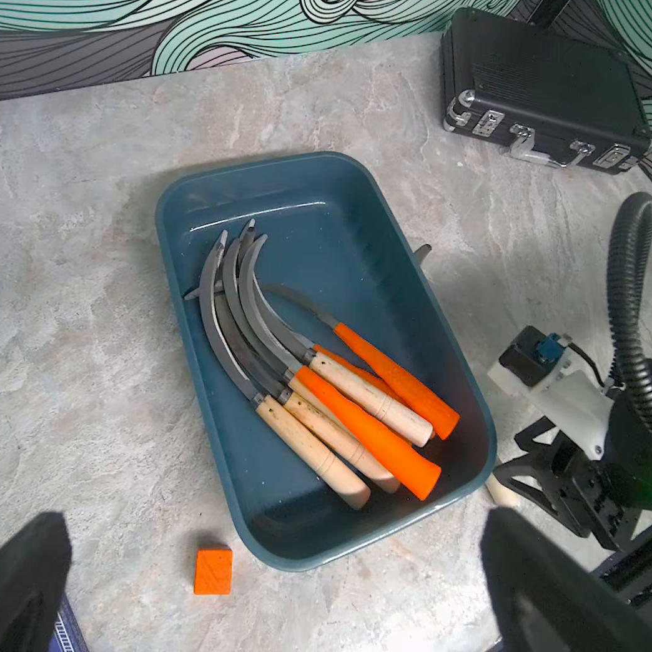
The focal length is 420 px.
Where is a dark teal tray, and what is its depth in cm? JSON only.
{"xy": [338, 252], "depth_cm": 50.4}
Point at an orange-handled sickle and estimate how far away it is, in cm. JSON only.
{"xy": [417, 395], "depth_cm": 41.9}
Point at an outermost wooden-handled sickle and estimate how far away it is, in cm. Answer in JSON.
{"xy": [305, 444], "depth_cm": 40.4}
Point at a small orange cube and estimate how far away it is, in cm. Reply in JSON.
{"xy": [213, 562], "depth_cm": 34.0}
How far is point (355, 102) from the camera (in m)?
0.616
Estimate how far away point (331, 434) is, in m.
0.409
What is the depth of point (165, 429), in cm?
39.7
